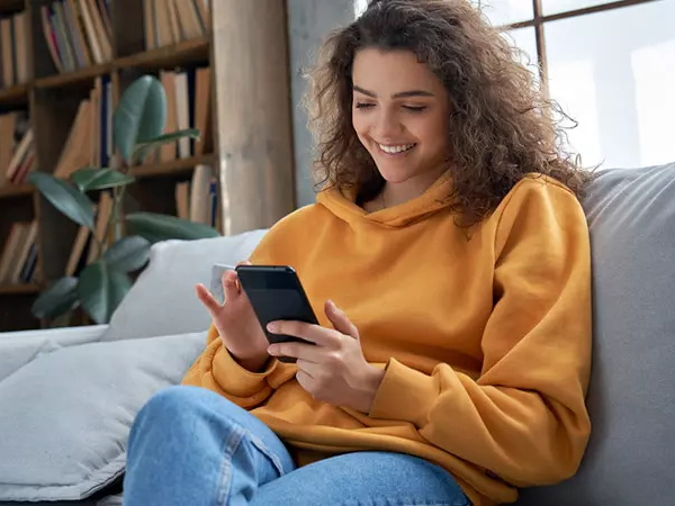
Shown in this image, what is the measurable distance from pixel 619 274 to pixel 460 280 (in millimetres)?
195

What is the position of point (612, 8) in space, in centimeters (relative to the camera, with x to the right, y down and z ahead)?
(79, -70, 254)

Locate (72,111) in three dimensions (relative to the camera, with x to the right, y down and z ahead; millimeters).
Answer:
(-1049, -559, 3519)

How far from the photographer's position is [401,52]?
1.21 meters

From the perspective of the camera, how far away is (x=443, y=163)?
1.29 metres

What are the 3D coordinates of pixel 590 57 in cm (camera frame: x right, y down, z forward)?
(74, -57, 258)

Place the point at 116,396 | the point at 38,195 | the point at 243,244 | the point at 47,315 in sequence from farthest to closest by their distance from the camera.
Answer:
the point at 38,195, the point at 47,315, the point at 243,244, the point at 116,396

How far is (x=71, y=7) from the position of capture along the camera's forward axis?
3.26 metres

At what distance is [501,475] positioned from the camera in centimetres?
101

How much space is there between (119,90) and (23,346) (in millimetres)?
1657

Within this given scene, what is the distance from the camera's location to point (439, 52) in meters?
1.20

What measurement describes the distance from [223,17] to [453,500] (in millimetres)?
2160

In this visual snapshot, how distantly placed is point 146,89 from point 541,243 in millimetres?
1991

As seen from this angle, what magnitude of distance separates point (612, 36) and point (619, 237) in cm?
162

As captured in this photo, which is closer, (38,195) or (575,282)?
(575,282)

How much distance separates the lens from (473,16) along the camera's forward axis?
128 centimetres

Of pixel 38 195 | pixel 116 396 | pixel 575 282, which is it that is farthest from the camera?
pixel 38 195

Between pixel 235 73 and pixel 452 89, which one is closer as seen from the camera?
pixel 452 89

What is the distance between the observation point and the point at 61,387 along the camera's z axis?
1.38 metres

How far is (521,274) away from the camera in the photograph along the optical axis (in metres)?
1.07

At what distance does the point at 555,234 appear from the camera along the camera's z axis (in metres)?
1.11

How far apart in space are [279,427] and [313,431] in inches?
2.2

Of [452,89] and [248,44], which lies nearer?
[452,89]
